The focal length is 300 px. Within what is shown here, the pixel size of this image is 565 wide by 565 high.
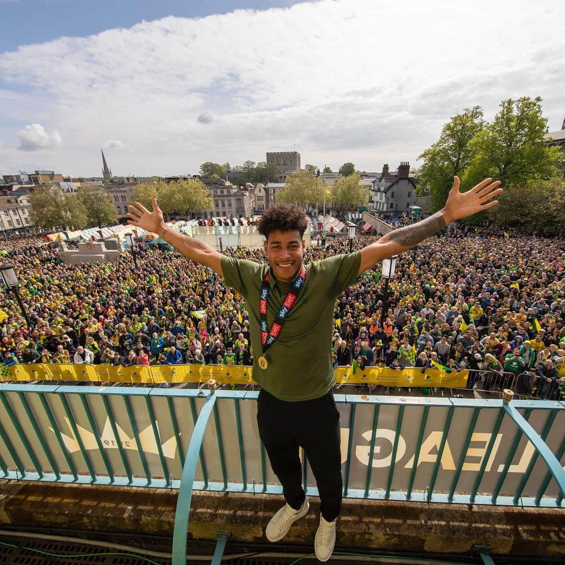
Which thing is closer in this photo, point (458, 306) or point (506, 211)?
point (458, 306)

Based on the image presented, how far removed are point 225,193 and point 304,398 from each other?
7950cm

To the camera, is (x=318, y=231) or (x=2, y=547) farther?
(x=318, y=231)

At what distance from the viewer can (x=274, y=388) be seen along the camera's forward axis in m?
2.07

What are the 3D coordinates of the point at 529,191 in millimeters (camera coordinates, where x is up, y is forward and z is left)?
(8069, 26828, -21976)

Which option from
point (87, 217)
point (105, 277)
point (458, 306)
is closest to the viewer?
point (458, 306)

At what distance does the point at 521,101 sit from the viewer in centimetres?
2762

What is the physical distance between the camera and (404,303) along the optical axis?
40.7 feet

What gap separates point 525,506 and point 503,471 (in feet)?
1.21

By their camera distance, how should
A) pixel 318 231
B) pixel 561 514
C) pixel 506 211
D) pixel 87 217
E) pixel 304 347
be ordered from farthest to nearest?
pixel 87 217
pixel 318 231
pixel 506 211
pixel 561 514
pixel 304 347

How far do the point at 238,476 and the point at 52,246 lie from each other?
39977 millimetres

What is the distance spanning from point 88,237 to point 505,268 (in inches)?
1495

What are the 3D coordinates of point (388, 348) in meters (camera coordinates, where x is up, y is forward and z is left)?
(-2.02, 9.27, -3.27)

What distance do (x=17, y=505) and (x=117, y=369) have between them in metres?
7.09

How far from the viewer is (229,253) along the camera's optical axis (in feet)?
78.7

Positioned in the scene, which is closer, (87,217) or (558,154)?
(558,154)

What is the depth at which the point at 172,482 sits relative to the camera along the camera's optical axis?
2824 millimetres

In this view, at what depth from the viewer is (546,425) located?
92.8 inches

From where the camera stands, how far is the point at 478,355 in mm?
8188

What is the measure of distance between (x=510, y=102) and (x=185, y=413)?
38.2 meters

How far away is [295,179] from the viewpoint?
59.3 metres

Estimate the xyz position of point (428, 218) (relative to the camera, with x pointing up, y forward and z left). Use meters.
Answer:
(0.54, 2.56, -1.24)

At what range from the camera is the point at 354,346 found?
9.90 m
